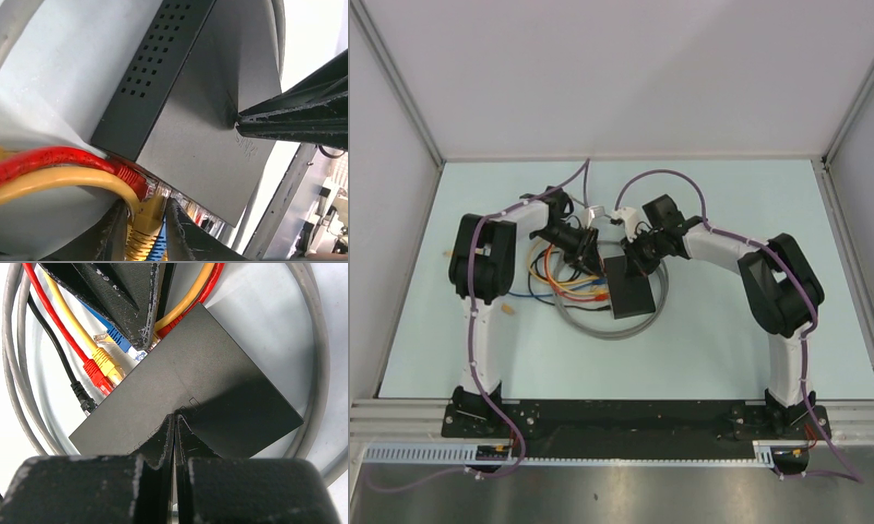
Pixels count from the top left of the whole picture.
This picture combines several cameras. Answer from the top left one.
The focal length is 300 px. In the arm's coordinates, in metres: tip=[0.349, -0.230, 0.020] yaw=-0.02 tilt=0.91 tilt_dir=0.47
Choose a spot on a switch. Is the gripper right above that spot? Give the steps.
Switch: at (208, 137)
Going straight down, the gripper lands at: (145, 206)
Error right in the image ≈ 0.029 m
Error up in the image ≈ 0.032 m
Image right, in the arm's axes = (cos(yaw), sin(yaw)) = (cos(-0.02), sin(-0.02)) = (1.000, -0.020)
Image up, in the arm's axes = (-sin(yaw), cos(yaw)) = (0.020, 1.000)
Move = error right × image right + error up × image up = 0.029 × (1.000, -0.020) + 0.032 × (0.020, 1.000) = (0.030, 0.031) m
Target = tip + move = (0.349, -0.230) + (0.030, 0.031) = (0.379, -0.199) m
Distance to move = √(0.030² + 0.031²) = 0.043 m
Lined up (within 0.02 m)? 0.043 ≥ 0.02, so no
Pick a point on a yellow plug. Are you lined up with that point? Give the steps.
Yellow plug: at (143, 241)
Going straight down, the gripper lands at: (145, 206)
Error right in the image ≈ -0.013 m
Error up in the image ≈ -0.008 m
Image right, in the arm's axes = (cos(yaw), sin(yaw)) = (cos(-0.02), sin(-0.02)) = (1.000, -0.020)
Image up, in the arm's axes = (-sin(yaw), cos(yaw)) = (0.020, 1.000)
Move = error right × image right + error up × image up = -0.013 × (1.000, -0.020) + (-0.008) × (0.020, 1.000) = (-0.013, -0.008) m
Target = tip + move = (0.349, -0.230) + (-0.013, -0.008) = (0.336, -0.238) m
Distance to move = √((-0.013)² + (-0.008)²) = 0.015 m
Lined up (within 0.02 m)? 0.015 < 0.02, so yes
